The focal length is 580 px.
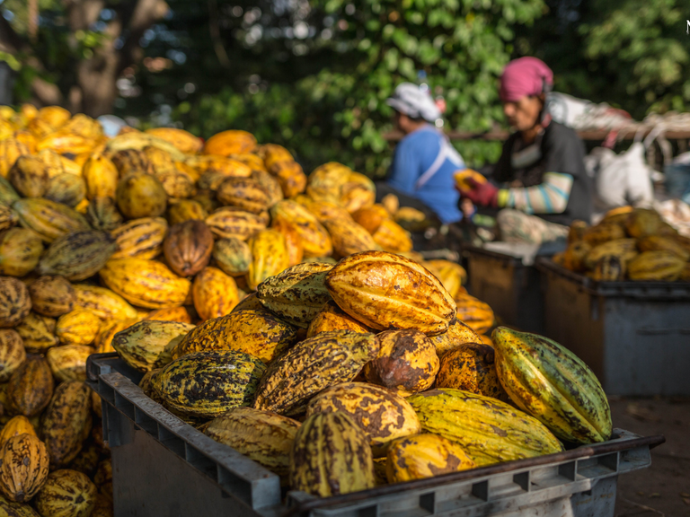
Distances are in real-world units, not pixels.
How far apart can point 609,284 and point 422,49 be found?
5.78m

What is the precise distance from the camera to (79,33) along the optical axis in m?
9.83

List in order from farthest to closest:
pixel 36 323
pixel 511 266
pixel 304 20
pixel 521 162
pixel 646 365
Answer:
pixel 304 20 → pixel 521 162 → pixel 511 266 → pixel 646 365 → pixel 36 323

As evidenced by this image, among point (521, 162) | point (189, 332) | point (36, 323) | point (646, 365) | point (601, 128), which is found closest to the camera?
point (189, 332)

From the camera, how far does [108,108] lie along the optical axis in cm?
1112

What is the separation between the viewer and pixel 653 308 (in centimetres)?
356

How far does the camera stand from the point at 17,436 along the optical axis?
7.46 feet

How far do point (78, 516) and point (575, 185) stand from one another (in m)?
4.78

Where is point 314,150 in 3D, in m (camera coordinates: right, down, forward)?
(-0.52, -1.82, 9.73)

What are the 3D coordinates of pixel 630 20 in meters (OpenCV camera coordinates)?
(4.33, -3.62, 8.73)

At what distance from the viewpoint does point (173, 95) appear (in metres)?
14.1

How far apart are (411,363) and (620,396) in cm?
251

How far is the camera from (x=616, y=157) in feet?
23.1

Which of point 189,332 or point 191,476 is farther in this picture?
point 189,332

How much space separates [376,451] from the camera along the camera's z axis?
1495 mm

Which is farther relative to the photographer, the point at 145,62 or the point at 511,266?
the point at 145,62

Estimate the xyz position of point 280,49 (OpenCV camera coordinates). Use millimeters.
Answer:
(-1470, -4788, 13285)

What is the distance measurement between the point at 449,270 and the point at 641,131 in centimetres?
549

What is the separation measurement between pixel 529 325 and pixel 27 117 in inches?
176

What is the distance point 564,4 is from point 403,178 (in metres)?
6.67

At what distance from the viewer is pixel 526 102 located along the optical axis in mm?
5494

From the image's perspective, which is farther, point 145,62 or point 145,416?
point 145,62

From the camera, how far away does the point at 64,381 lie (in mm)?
2568
